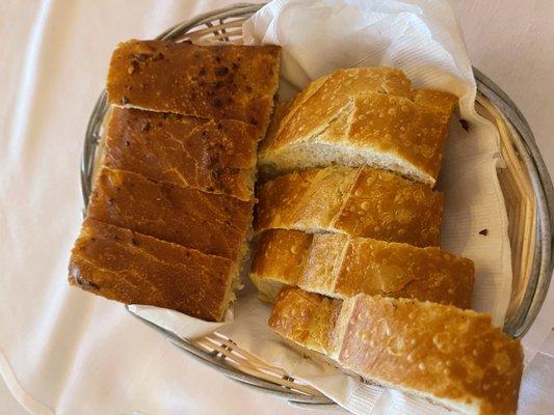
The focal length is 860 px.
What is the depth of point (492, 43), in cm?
45.0
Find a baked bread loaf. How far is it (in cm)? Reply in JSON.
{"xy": [176, 175], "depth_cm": 45.6}
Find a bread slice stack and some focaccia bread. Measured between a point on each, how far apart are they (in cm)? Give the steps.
Bread slice stack: pixel (375, 245), depth ≈ 39.7 cm
Focaccia bread: pixel (360, 267), depth ≈ 39.7 cm
Offset in the image plane ≈ 1.2 cm
Depth offset = 39.7 - 39.7 = 0.0 cm
Distance = sqrt(offset in the image plane^2 + depth offset^2) = sqrt(1.2^2 + 0.0^2) = 1.2 cm
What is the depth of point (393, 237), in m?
0.415
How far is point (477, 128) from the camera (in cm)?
42.9
